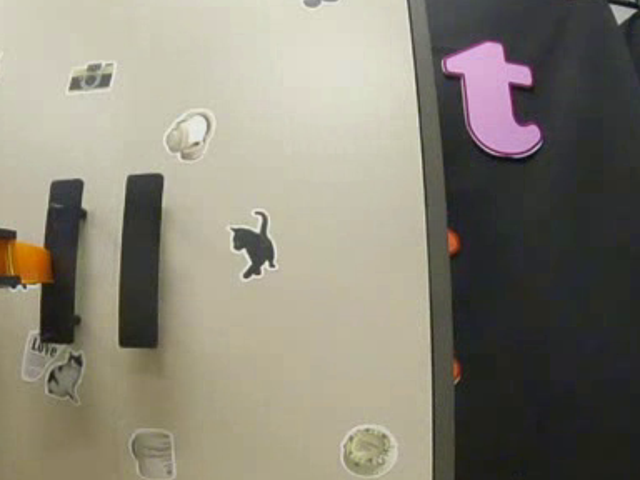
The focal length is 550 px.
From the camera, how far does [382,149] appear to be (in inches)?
17.01

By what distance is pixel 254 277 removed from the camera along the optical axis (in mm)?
408

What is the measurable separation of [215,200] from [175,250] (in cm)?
5.6

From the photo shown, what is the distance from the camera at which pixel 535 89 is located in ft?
3.225

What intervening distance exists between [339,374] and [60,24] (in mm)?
485

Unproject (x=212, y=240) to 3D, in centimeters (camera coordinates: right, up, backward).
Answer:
(-8.5, 0.0, -41.6)

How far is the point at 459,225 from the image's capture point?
0.898 meters

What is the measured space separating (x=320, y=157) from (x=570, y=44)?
91.1cm

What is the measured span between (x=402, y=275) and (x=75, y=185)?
0.901 ft

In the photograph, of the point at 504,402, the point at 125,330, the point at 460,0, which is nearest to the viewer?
the point at 125,330

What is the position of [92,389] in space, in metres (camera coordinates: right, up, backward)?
(-0.187, -0.135, -0.393)

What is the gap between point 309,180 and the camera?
0.426 meters

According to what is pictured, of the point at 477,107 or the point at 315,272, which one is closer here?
the point at 315,272

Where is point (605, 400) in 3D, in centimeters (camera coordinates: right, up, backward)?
(50.3, -31.5, -80.3)

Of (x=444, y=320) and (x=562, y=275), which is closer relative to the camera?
(x=444, y=320)

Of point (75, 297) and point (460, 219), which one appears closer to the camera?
point (75, 297)

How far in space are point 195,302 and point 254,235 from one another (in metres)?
0.075

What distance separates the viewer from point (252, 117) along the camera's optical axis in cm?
44.1

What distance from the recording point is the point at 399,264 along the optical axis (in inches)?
16.11

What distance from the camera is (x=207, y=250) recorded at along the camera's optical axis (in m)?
0.414

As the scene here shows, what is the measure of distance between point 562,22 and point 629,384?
894 mm

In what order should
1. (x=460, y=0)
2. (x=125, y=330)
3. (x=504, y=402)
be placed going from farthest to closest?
(x=460, y=0), (x=504, y=402), (x=125, y=330)

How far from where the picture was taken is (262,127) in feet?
1.437
